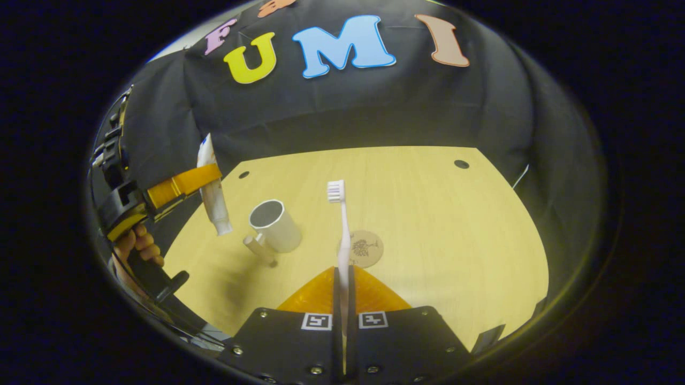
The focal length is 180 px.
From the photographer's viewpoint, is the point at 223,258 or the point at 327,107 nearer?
the point at 223,258

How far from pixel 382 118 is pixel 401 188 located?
12.82 inches

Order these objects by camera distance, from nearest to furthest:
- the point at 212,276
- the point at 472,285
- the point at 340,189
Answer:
1. the point at 340,189
2. the point at 472,285
3. the point at 212,276

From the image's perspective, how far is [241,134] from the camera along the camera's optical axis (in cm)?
74.7

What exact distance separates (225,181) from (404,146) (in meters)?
0.871

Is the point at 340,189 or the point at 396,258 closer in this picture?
the point at 340,189

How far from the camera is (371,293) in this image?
3.80 inches

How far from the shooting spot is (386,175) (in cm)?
51.7

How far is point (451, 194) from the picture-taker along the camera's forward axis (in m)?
0.398

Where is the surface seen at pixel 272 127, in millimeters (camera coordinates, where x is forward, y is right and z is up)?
(699, -329, 371)

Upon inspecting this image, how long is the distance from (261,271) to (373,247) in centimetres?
24.7

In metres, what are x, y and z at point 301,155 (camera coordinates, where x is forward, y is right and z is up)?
(0.755, -0.192, 0.216)

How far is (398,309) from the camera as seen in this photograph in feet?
0.247

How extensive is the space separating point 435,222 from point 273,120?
772mm

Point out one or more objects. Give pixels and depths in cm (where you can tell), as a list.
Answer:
- coaster [365, 249]: 32.3 cm
- worktop [439, 225]: 33.5 cm
- toothbrush [344, 254]: 14.8 cm
- toothpaste [213, 200]
- cup [275, 233]: 29.7 cm

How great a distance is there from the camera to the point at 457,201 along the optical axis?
375mm

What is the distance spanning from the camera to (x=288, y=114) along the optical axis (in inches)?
25.20

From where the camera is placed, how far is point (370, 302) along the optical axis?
86mm
